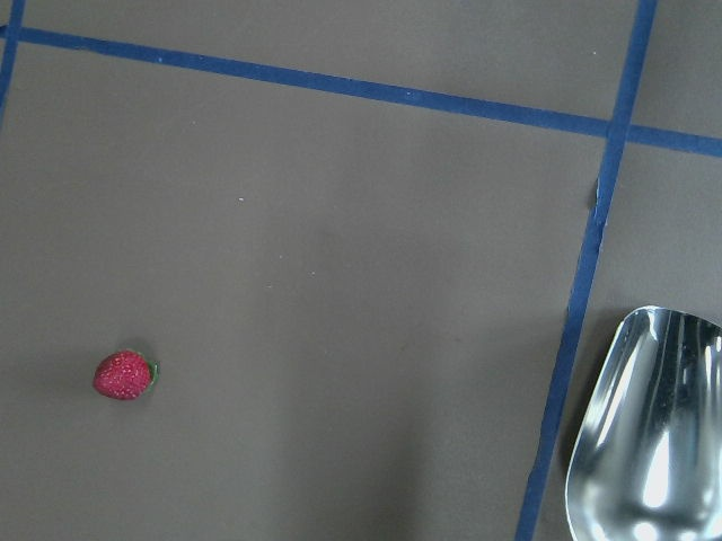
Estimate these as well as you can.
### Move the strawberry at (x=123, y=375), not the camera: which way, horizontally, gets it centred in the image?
Right.

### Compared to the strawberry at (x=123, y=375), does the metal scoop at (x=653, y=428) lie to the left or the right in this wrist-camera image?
Right.

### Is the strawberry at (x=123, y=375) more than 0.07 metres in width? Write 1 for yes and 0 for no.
0

